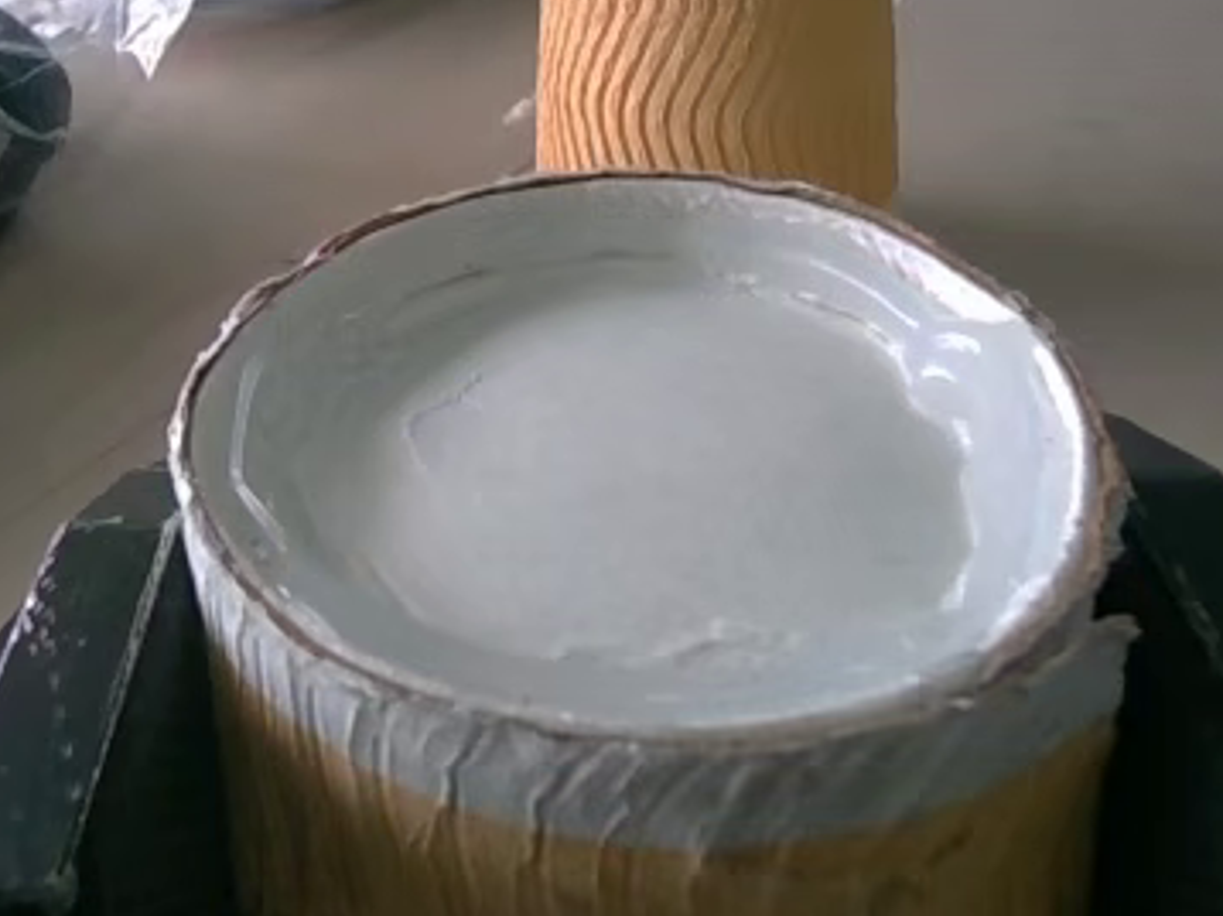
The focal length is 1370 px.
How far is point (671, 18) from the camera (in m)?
0.195
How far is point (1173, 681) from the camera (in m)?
0.068
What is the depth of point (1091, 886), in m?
0.073
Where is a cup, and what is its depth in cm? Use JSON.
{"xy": [650, 692], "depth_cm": 6.1}
